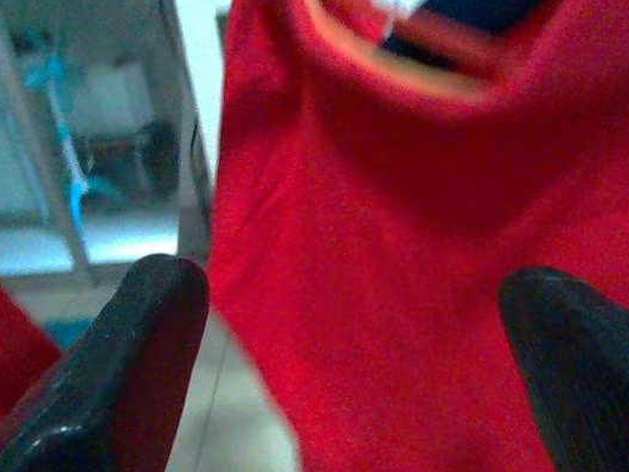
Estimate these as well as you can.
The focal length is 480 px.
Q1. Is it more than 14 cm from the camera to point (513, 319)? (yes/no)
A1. No.

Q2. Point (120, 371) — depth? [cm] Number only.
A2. 6.2

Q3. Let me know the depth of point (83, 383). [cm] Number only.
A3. 6.0

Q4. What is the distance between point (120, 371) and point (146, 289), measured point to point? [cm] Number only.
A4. 2.1

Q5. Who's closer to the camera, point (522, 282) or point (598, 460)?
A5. point (598, 460)

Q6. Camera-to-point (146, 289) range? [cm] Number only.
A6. 8.1

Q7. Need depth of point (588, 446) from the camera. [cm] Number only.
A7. 7.0

